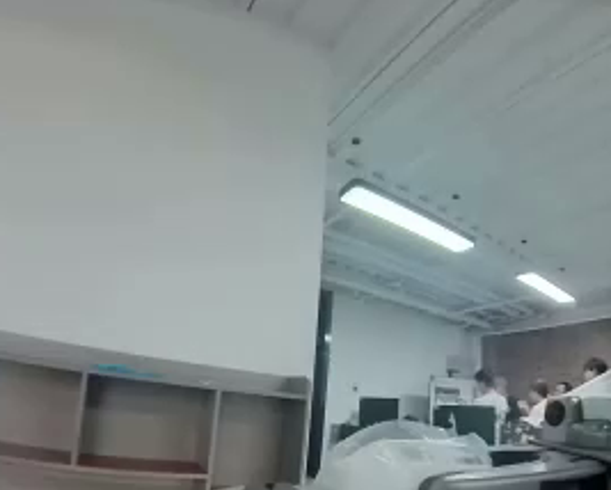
### Depth to the shelf at (115, 429), please. Tell me briefly.
Somewhere near 27.2 in.

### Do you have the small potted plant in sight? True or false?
False

